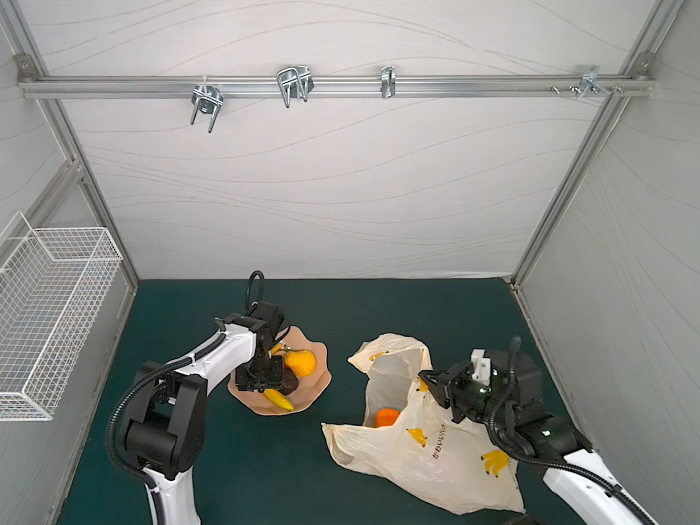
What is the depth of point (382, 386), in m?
0.980
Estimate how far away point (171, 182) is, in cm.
102.0
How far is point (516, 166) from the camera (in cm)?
99.9
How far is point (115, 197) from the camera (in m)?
1.053
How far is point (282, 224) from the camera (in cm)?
111.4
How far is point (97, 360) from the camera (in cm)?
108.9
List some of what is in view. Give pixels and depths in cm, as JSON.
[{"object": "white wire basket", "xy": [10, 340], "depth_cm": 70.2}]
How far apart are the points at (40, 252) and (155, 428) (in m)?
0.513
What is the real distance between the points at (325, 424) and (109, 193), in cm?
80.4
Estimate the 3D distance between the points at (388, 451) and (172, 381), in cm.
40.2
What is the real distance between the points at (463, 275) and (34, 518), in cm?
126.7
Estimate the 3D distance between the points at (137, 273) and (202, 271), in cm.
20.1
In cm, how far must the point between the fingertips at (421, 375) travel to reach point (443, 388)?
10.0
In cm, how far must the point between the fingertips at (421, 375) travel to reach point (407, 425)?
11.1
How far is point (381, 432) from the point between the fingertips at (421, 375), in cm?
14.7
